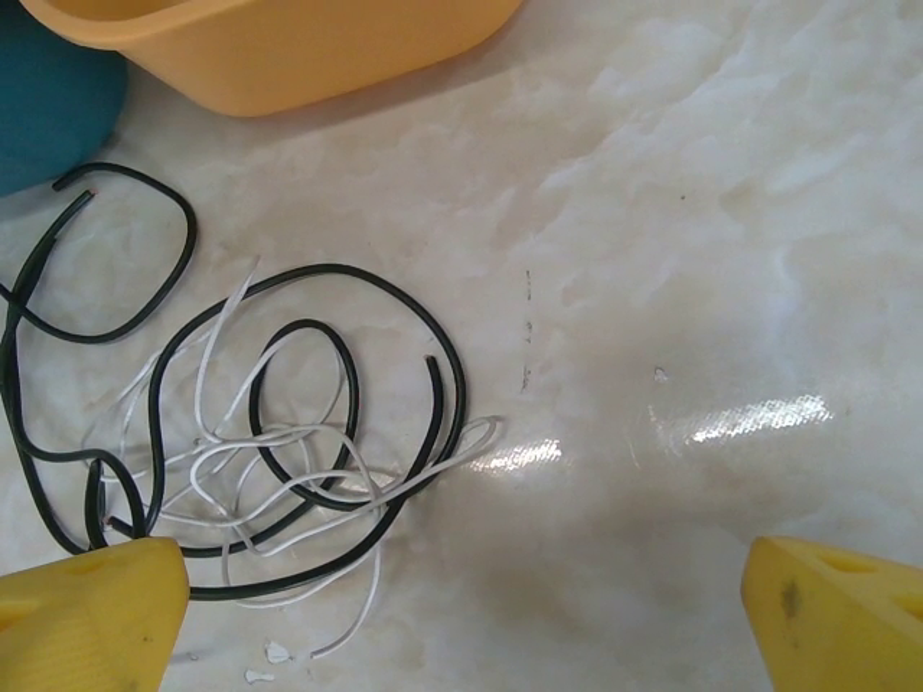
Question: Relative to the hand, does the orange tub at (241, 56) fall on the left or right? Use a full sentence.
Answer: Aligning the TCP with the orange tub requires a shift to the left.

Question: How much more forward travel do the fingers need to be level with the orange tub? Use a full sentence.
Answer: The forward offset of the orange tub from the gripper's fingertips along the tool axis is 11.6 centimeters.

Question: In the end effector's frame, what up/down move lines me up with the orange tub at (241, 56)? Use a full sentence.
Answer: In the gripper's frame, the vertical correction needed to align with the orange tub at (241, 56) is 7.9 centimeters up.

